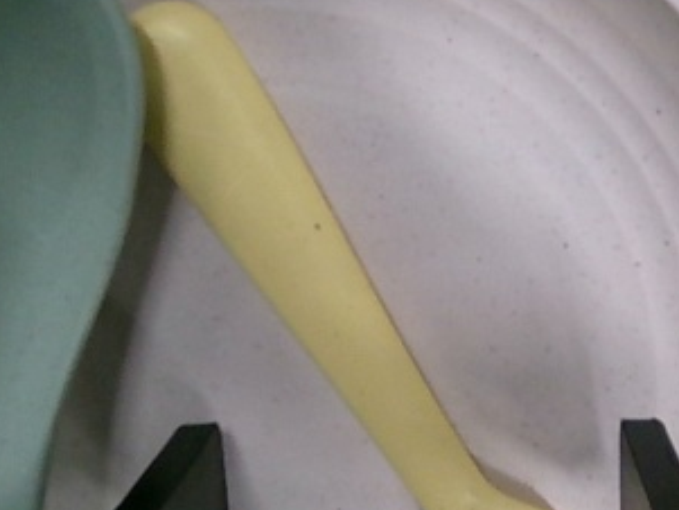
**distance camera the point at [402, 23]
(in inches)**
6.2 inches

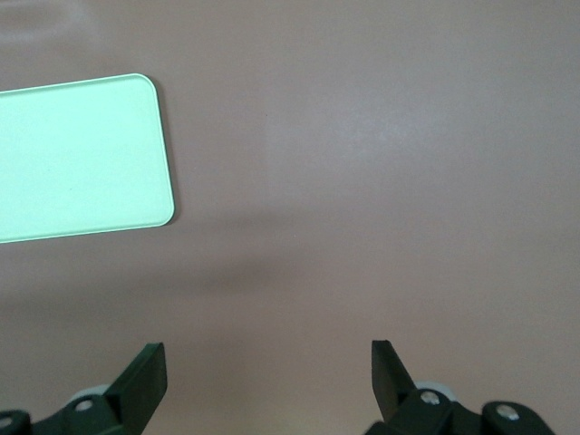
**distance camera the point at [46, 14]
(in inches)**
23.3 inches

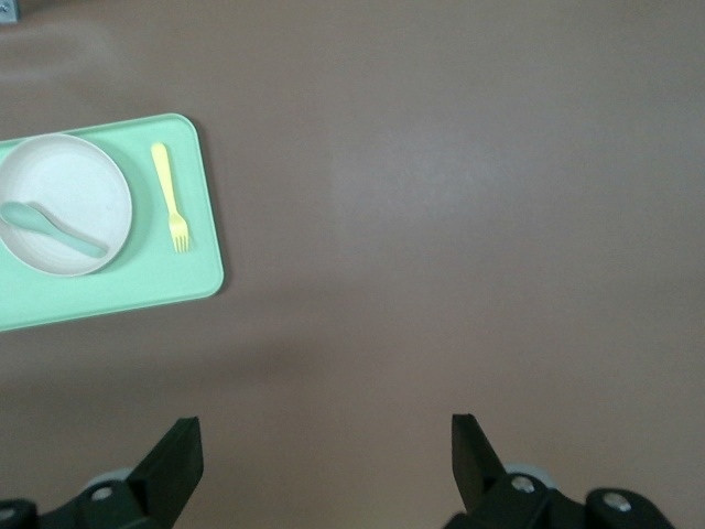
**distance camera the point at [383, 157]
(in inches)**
24.1 inches

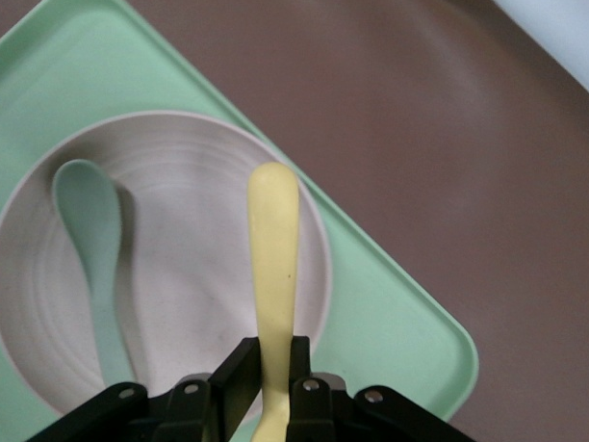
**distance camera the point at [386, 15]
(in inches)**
10.3 inches

